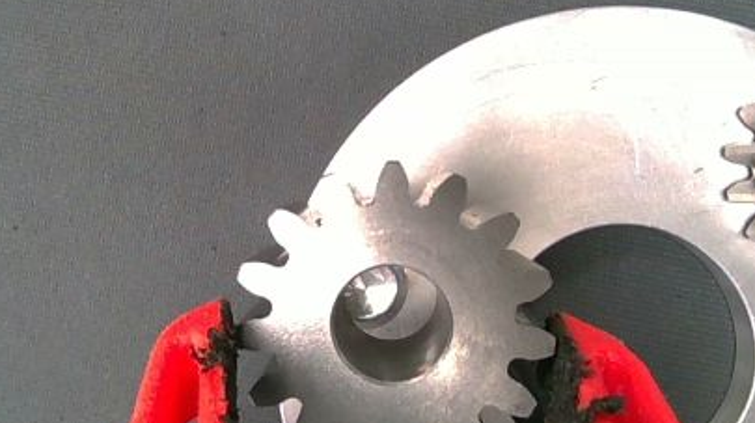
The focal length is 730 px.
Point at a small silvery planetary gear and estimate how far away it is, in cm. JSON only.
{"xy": [390, 330], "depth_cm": 10.9}
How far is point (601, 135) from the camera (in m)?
0.138
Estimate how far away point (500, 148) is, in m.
0.140
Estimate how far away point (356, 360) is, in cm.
9.5
